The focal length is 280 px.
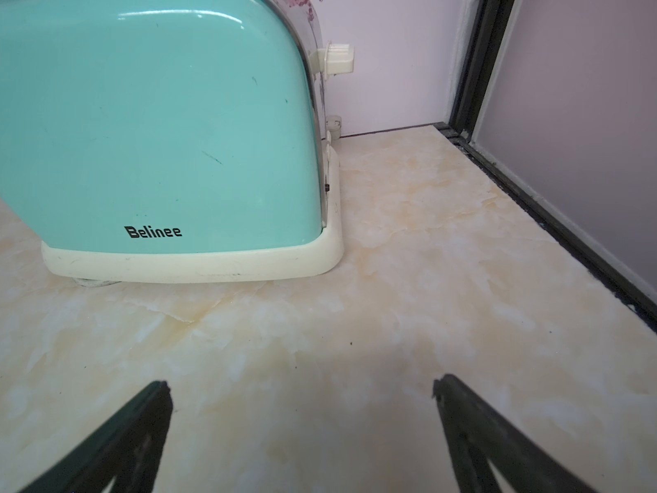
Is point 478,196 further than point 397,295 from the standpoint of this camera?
Yes

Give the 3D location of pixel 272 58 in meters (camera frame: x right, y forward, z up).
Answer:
(-0.027, 0.130, 0.085)

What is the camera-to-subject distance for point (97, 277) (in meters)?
0.225

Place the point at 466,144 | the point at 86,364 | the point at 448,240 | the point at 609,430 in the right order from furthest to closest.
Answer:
the point at 466,144 > the point at 448,240 > the point at 86,364 > the point at 609,430

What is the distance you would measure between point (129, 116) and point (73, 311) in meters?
0.192

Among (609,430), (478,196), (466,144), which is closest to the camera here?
(609,430)

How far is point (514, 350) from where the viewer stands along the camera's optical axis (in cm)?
20.5

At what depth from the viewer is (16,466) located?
0.153 metres

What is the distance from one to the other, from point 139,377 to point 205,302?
0.067 m

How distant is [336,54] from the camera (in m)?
0.192

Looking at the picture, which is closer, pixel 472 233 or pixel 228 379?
pixel 228 379

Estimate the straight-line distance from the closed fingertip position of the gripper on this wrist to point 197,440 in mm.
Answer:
119

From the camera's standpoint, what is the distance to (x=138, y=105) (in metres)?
0.137

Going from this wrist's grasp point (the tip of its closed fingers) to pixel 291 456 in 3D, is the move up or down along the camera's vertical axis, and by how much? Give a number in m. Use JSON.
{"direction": "down", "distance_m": 0.065}

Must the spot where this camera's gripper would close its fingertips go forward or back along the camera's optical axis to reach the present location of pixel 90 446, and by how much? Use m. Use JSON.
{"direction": "back", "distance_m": 0.034}

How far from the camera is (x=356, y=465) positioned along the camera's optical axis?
0.522 feet

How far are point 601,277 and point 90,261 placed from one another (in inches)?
16.90

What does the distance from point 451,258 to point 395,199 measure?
0.306 feet

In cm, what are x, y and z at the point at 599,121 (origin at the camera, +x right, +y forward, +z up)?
(25.0, 27.7, 10.8)

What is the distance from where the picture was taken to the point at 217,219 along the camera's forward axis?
18.6 centimetres

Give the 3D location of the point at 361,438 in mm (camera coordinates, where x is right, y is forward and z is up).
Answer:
(18, 168, -105)

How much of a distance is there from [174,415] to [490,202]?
1.139 ft

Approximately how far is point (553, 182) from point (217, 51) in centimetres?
35.9

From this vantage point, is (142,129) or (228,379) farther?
(228,379)

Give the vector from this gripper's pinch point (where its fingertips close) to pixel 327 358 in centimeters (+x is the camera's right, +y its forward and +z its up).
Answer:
(0.6, 10.5, -2.6)

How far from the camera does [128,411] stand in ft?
0.243

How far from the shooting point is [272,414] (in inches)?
6.94
